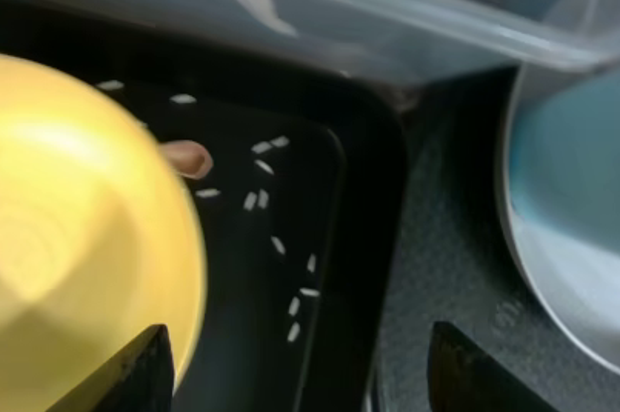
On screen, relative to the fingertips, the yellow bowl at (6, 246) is higher.
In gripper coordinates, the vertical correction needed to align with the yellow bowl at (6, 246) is 1.0 inches down.
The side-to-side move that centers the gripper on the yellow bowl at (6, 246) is 4.0 inches to the left.
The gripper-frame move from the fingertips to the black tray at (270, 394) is 0.5 inches to the left, 3.5 inches down and 2.5 inches forward.
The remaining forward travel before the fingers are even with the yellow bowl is 2.8 inches.
